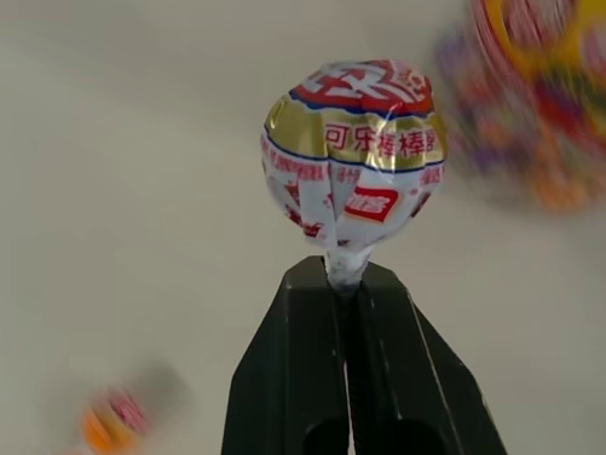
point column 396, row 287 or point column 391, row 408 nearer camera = point column 391, row 408
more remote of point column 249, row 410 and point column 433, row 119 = point column 433, row 119
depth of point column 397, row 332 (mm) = 71
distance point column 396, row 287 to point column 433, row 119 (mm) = 30
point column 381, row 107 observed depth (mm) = 79
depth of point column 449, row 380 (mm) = 64
